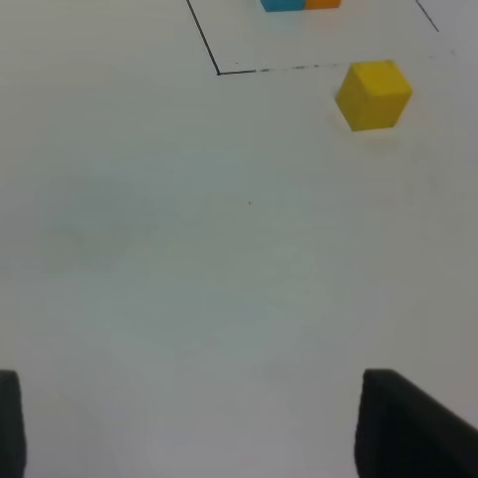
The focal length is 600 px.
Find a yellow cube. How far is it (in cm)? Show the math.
Position in the image: (371, 99)
Edges: (336, 99), (412, 91)
Apparent size = sqrt((412 - 336)^2 + (99 - 91)^2) = 76 px
Physical size: about 5.9 cm
Distance from the camera = focal length * physical size / apparent size = 600 * 5.9 / 76 = 46.6 cm
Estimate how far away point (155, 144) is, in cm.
46.4
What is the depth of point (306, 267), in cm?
41.1
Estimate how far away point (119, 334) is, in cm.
37.3
